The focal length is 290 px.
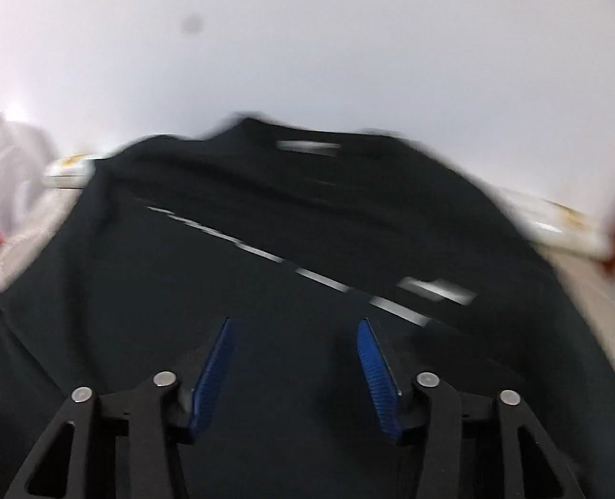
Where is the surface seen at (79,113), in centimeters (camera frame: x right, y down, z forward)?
(-31.7, -19.2, 28.4)

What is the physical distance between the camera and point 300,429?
0.157m

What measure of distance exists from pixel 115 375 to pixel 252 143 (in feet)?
0.785

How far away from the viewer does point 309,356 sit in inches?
7.55

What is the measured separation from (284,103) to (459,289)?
24.5cm

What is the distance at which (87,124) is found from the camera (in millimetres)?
297

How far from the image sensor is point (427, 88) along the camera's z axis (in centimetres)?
24.1

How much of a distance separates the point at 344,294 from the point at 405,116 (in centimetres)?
19.0

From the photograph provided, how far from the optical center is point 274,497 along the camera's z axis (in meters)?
0.123

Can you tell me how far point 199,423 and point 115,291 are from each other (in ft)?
0.659

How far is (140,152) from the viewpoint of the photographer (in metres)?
0.257

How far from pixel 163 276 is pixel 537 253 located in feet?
1.222

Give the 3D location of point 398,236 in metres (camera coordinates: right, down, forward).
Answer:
(0.083, -0.012, 0.258)

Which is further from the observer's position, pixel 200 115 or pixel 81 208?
pixel 200 115

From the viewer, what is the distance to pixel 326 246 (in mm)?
251

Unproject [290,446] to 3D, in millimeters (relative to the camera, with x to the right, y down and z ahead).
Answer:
(-9, 119, 149)

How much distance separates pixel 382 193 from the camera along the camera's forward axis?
0.870ft

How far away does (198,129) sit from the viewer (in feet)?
0.989

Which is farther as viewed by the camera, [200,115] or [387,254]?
[200,115]

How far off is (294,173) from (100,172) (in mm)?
217

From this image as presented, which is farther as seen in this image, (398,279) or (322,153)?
(322,153)
